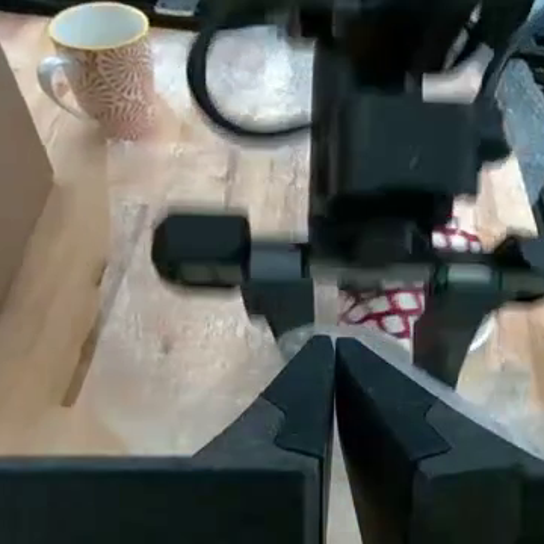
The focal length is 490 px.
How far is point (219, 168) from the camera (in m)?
0.490
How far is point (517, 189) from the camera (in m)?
0.504
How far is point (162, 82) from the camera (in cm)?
57.0
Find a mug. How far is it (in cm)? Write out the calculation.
Position in the image: (98, 29)
Opposite edges: (38, 71), (151, 71)
Span in the image = 151 - 38 = 113 px
Actual span: about 9.8 cm
Distance = focal length * actual span / span in the image = 490 * 9.8 / 113 = 42.5 cm
